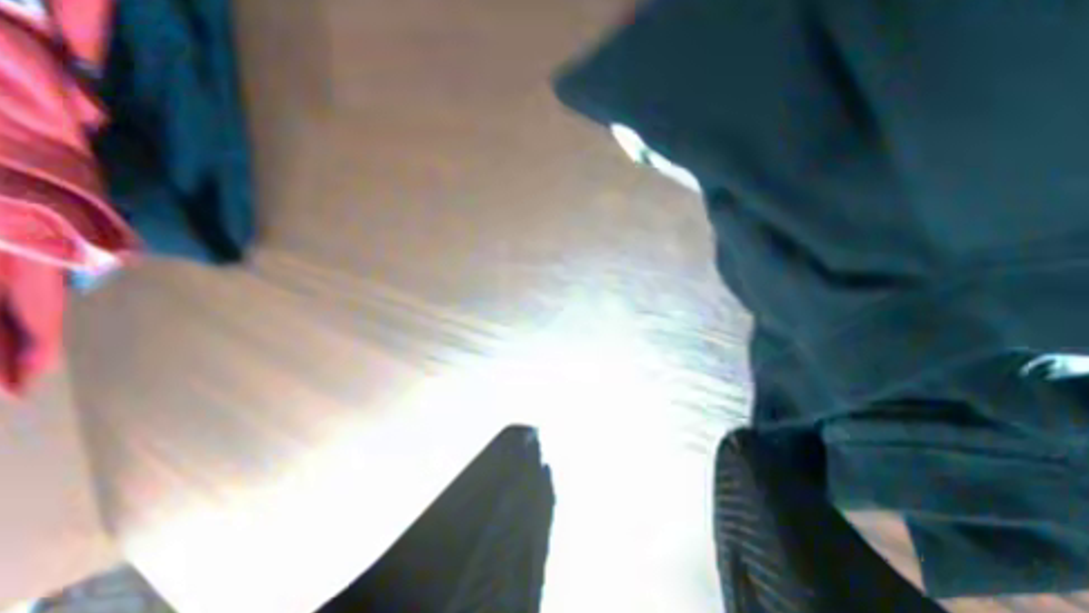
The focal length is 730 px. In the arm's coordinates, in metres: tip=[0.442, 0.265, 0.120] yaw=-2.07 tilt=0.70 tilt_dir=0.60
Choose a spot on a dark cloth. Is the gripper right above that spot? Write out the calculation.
Dark cloth: pixel (171, 148)
Spot straight below the gripper: (887, 381)
Offset right in the picture ≈ -0.370 m
Offset up in the picture ≈ 0.065 m
Picture right, in the arm's axes = (cos(yaw), sin(yaw)) = (cos(-2.07), sin(-2.07)) = (-0.479, -0.878)
Picture up, in the arm's axes = (-sin(yaw), cos(yaw)) = (0.878, -0.479)
Move = offset right × picture right + offset up × picture up = -0.370 × (-0.479, -0.878) + 0.065 × (0.878, -0.479) = (0.234, 0.294) m
New position = tip + move = (0.442, 0.265) + (0.234, 0.294) = (0.676, 0.559) m
Length of the move = √(0.234² + 0.294²) = 0.376 m
Lined up (within 0.02 m)? 0.376 ≥ 0.02, so no
